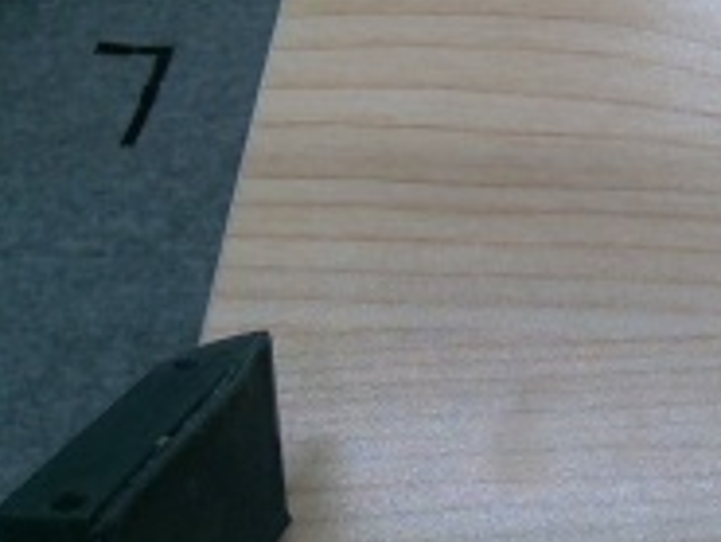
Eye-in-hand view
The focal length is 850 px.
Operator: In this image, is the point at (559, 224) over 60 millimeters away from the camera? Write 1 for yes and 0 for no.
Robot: 1
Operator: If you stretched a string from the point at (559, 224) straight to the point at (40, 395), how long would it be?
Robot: 88.1 centimeters.
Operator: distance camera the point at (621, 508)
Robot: 9.5 centimeters.
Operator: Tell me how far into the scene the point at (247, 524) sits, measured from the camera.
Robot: 8.4 centimeters.
